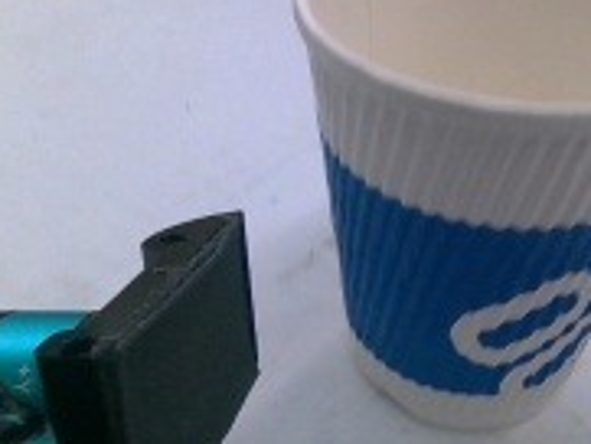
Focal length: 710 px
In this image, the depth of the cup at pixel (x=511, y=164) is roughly 0.103 m.
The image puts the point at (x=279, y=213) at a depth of 0.228 m.
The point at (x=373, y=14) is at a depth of 0.150 m.
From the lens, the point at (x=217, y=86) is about 0.292 m away.
